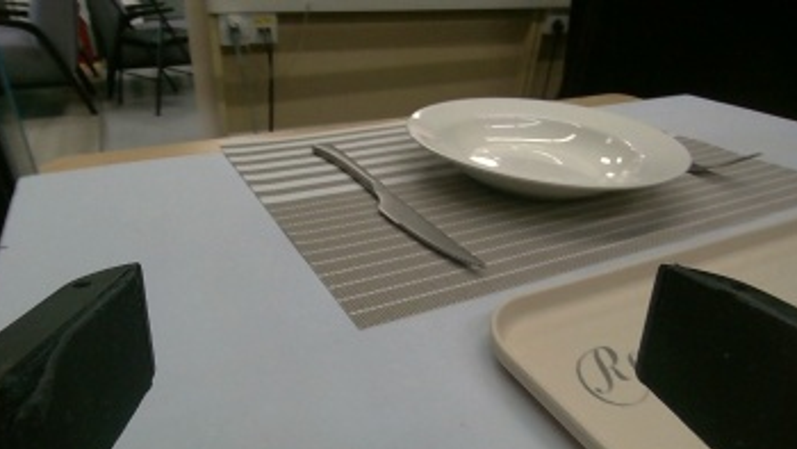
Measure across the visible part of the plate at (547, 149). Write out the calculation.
Real size ≈ 19.8 cm
Edge pixels: (416, 140), (689, 159)
Size in pixels = √((689 − 416)² + (159 − 140)²) = 274 px
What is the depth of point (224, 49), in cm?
146.1
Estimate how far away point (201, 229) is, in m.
0.324
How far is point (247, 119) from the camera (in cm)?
158.5
